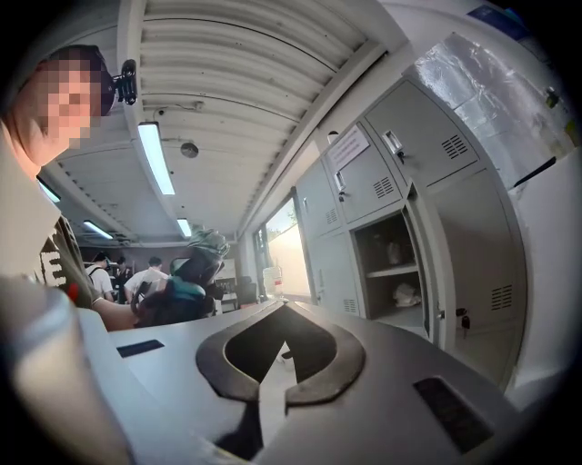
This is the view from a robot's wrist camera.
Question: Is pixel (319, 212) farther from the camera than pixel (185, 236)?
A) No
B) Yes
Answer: A) No

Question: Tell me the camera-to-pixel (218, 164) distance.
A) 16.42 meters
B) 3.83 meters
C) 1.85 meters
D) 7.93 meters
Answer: C) 1.85 meters

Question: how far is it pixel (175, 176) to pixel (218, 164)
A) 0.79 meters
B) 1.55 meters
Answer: A) 0.79 meters

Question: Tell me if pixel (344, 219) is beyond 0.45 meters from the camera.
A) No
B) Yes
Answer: B) Yes

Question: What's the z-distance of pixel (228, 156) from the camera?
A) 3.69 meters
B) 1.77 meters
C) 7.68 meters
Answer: B) 1.77 meters

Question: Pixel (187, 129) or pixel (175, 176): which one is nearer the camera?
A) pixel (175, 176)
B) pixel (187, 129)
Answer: B) pixel (187, 129)

